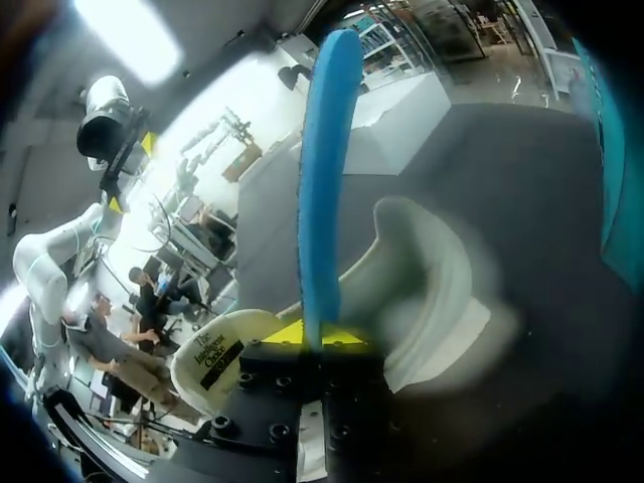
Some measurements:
point (x=209, y=284) z distance from camera - 180 centimeters
depth of point (x=486, y=234) - 16 centimeters
range to point (x=461, y=230) - 19 centimeters
depth margin point (x=247, y=111) over point (x=312, y=232) - 353 centimeters
3D distance between point (x=237, y=79) and point (x=209, y=284) - 412 centimeters
point (x=237, y=79) z distance from camera - 325 centimeters
